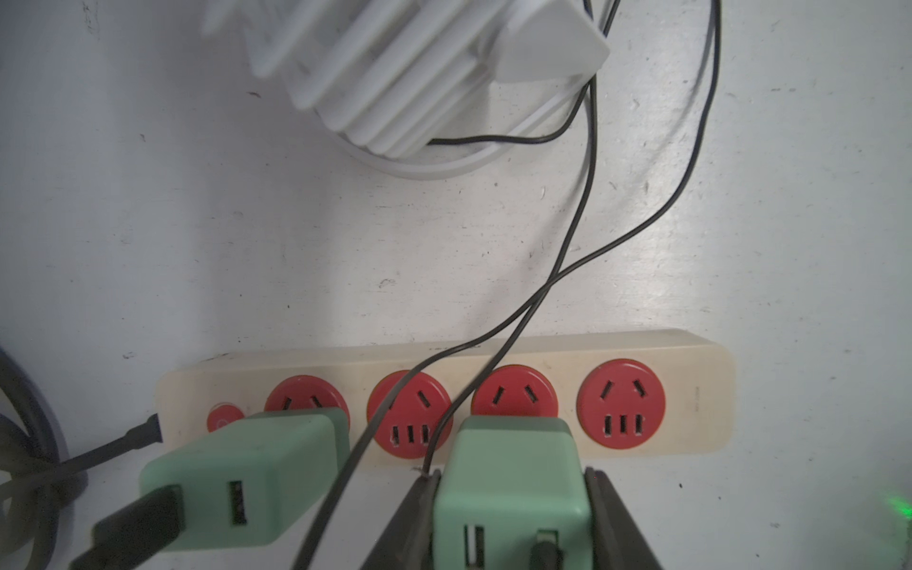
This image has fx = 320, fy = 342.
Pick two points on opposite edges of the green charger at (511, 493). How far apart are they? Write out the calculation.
Actual size ~ 3.7 cm
Edges: (437, 493), (586, 493)
Size in pixels = 586 - 437 = 149 px
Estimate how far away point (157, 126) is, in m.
0.151
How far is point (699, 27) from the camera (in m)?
0.140
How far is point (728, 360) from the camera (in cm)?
13.3
